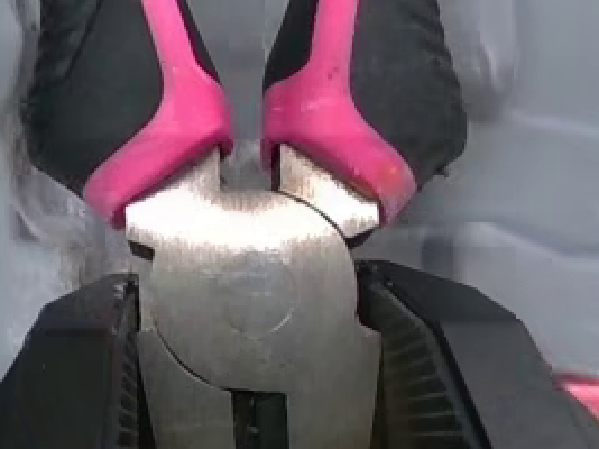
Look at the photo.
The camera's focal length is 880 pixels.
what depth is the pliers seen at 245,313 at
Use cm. Relative to the camera, the pliers seen at 245,313 sits at a depth of 8.6 cm.
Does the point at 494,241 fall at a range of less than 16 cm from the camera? Yes
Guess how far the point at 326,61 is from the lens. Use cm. From the lens, the point at 326,61 is about 8.7 cm away.
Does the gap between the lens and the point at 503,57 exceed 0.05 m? Yes
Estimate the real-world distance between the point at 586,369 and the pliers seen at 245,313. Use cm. From the point at 586,369 to the pliers seen at 245,313 it is 4.8 cm.
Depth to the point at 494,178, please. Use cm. The point at 494,178 is at a depth of 12.2 cm.
